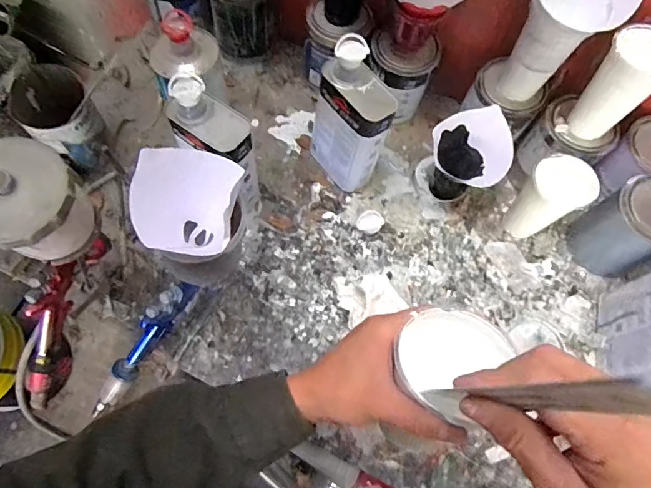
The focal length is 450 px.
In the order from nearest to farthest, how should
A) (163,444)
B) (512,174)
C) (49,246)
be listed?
(163,444), (49,246), (512,174)

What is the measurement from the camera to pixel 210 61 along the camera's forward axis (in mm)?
629

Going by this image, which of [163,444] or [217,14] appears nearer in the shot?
[163,444]

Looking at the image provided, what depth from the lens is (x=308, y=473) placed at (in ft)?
2.555

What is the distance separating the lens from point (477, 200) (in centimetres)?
76.1

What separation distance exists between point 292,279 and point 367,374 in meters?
0.367

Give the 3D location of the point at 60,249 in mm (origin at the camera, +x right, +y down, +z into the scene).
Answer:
(-276, 6, 454)

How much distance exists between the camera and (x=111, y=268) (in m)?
0.652

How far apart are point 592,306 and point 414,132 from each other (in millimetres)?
396

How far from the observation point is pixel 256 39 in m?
0.793

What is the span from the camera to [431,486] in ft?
1.941

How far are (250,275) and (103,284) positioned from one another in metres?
0.216

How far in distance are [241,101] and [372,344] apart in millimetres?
631

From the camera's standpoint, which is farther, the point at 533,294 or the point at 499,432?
the point at 533,294

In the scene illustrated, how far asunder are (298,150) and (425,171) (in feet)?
0.722

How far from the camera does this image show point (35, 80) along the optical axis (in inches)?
24.97

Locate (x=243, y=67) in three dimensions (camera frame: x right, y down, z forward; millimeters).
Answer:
(-157, -333, 841)

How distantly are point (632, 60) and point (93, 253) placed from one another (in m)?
0.688

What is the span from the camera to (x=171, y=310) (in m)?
0.552

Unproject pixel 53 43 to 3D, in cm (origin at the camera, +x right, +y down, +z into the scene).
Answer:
(-74.3, -54.5, 119.0)

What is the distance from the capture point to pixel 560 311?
0.694 metres

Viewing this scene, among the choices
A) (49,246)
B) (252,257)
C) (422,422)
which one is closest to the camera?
(422,422)

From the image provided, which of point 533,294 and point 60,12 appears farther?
point 60,12
